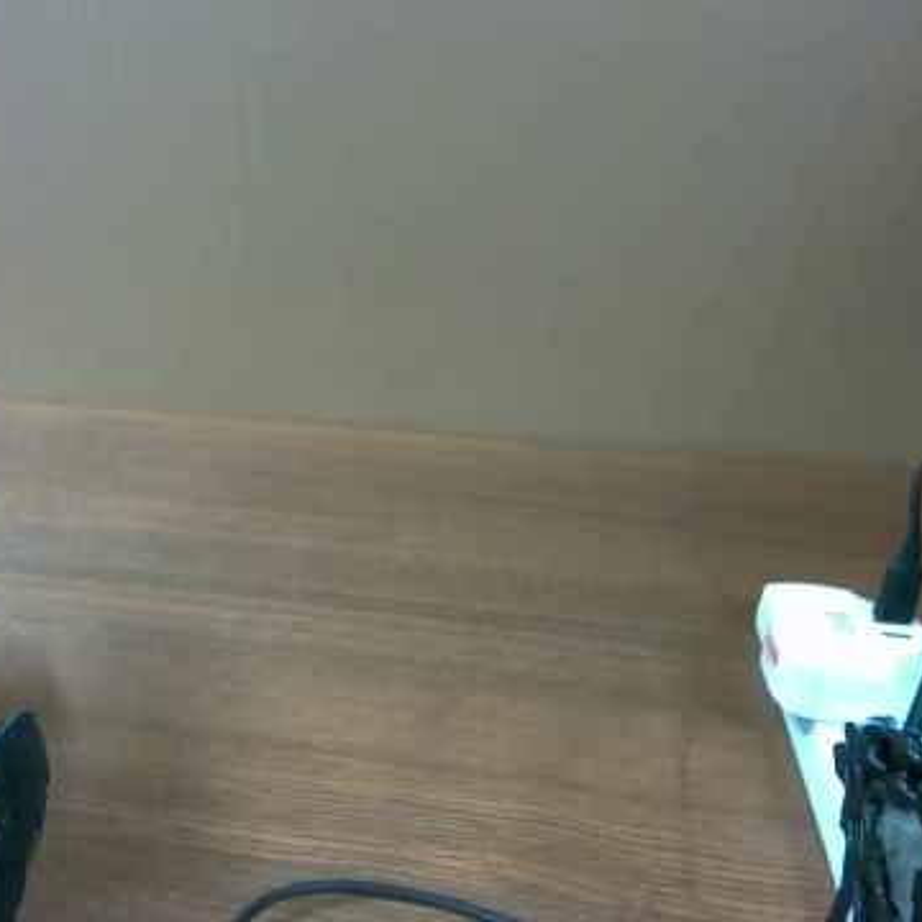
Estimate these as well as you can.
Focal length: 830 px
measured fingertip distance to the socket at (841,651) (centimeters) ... 28.2
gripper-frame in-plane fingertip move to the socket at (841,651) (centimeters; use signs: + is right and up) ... (15.4, -13.4)
